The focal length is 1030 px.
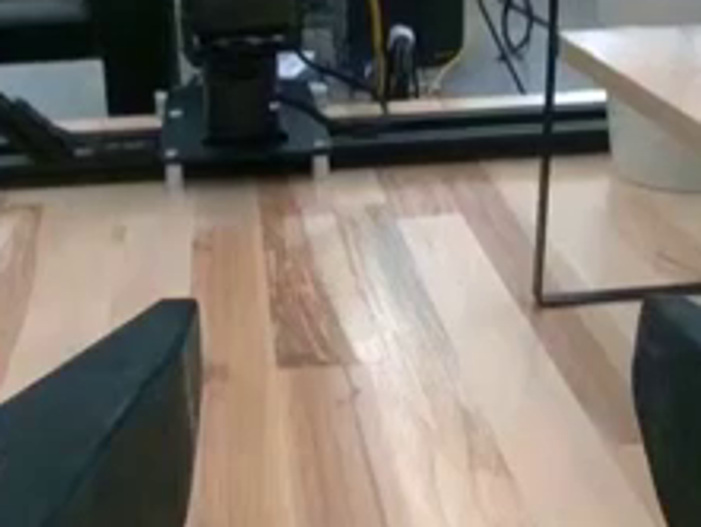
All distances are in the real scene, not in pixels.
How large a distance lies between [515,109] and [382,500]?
0.52 meters

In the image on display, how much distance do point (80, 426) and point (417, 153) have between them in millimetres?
724

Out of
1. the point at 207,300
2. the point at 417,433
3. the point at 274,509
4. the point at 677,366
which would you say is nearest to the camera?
the point at 677,366

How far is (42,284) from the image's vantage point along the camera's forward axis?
0.60 m

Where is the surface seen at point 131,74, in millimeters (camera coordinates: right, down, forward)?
(-253, -219, 1174)

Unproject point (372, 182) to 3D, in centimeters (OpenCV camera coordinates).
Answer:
(1.6, -6.0, 75.1)

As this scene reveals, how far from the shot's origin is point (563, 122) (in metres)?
0.82

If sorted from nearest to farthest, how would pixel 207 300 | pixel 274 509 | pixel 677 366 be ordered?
pixel 677 366, pixel 274 509, pixel 207 300

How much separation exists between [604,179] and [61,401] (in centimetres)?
69.7

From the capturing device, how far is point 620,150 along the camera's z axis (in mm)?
727

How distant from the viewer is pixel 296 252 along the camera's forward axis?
63.7 centimetres

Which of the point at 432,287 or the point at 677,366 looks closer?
the point at 677,366

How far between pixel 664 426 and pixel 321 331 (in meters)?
0.44

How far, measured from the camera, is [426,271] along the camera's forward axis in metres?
0.61

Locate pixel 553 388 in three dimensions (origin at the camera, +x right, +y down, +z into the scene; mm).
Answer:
(93, 57, 485)

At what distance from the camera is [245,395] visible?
0.48 m

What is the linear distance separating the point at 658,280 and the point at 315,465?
0.25 metres

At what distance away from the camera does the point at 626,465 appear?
16.91 inches

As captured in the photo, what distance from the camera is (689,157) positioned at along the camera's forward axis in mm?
697

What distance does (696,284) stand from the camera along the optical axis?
0.58 meters

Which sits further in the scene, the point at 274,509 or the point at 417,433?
the point at 417,433

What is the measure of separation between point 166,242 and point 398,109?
0.29m
